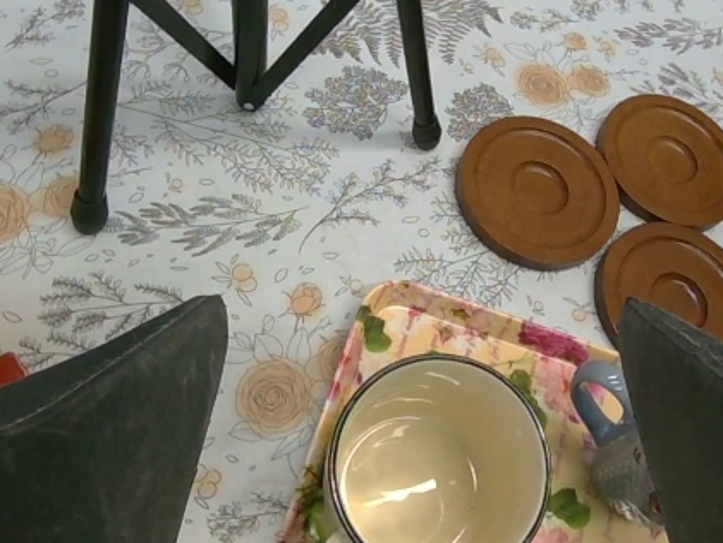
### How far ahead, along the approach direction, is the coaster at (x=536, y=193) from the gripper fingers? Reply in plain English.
Around 21.9 cm forward.

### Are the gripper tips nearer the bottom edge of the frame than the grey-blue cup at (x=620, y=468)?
No.

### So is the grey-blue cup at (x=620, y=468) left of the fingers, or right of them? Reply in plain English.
Right, as far as I can tell.

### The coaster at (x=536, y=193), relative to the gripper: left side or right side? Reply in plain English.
Right, I think.

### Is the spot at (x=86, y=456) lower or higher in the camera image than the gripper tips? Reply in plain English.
The spot at (x=86, y=456) is lower in the camera image.

